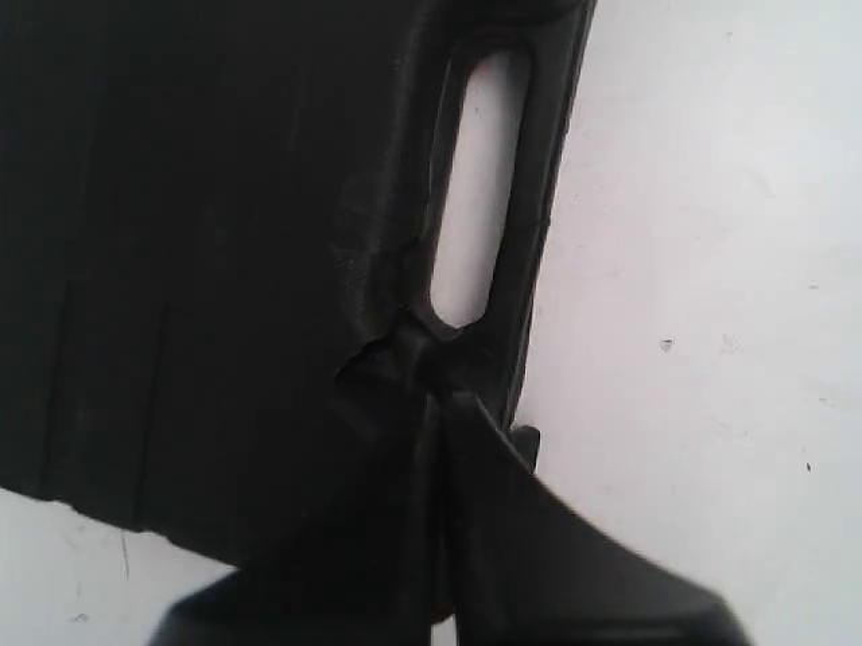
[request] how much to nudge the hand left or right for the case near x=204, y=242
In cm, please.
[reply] Looks like 7.2 centimeters left.
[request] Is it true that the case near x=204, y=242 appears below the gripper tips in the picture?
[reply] No.
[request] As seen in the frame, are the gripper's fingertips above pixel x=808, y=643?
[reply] Yes.
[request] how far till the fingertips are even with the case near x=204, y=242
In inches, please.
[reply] The case near x=204, y=242 is 4.1 inches ahead.
